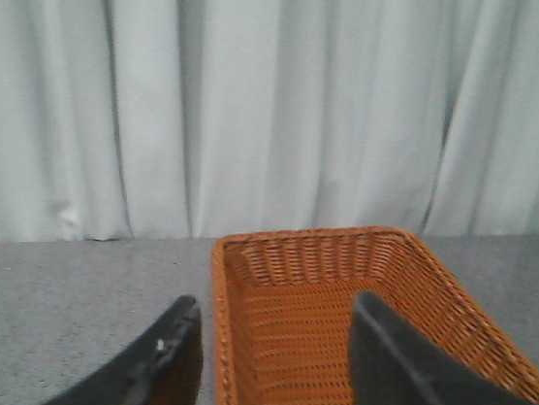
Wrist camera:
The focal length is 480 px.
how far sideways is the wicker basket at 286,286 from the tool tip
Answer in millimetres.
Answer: right: 19 mm
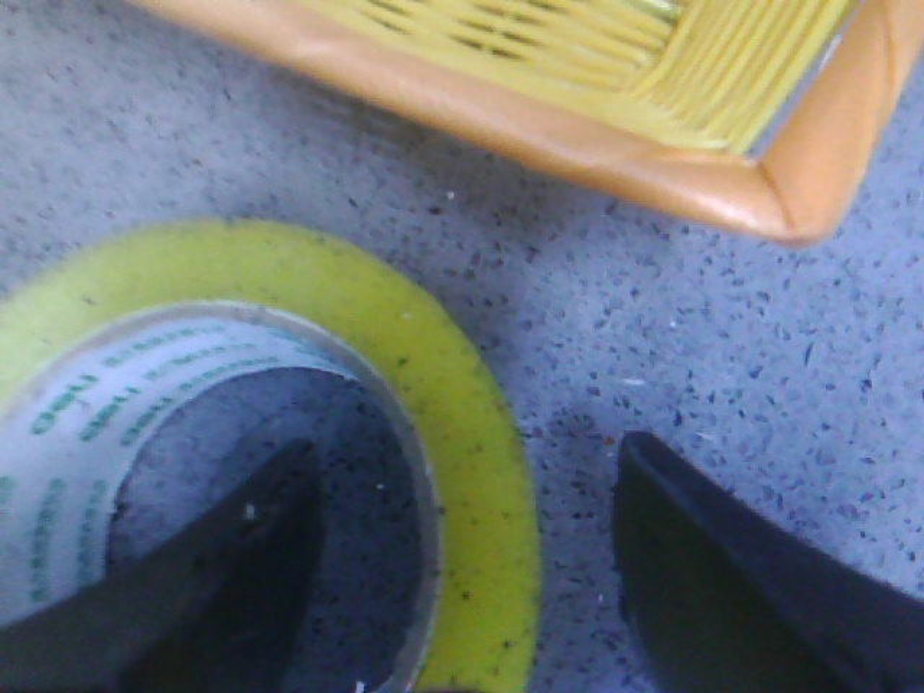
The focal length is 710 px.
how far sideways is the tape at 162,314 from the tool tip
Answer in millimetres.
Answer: left: 48 mm
